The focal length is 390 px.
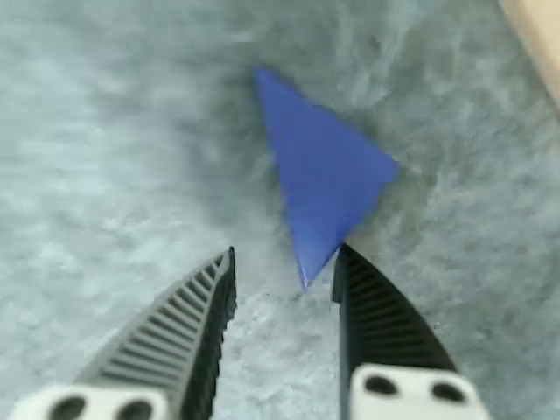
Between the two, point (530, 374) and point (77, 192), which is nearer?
point (77, 192)

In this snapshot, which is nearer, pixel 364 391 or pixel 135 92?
pixel 364 391

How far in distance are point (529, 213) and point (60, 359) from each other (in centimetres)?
17.4

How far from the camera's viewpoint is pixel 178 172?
0.394ft

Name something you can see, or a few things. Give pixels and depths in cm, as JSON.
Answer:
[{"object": "dark blue triangle", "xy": [325, 178], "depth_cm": 11.9}]

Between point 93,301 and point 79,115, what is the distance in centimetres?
6.5

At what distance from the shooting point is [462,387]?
0.243 ft

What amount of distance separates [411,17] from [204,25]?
5.4 cm

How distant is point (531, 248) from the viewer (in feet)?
0.435

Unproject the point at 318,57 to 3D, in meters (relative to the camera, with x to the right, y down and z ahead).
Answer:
(0.011, -0.042, 0.107)

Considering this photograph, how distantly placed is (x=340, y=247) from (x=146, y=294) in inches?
2.73

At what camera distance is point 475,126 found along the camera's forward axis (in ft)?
0.379

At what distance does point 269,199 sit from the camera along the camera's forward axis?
0.406ft

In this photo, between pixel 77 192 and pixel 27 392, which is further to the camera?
pixel 27 392

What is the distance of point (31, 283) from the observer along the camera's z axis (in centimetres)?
13.7

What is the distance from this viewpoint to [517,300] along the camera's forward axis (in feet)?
0.463

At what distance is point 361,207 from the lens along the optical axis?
0.404 ft

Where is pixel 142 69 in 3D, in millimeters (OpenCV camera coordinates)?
(-37, -39, 108)
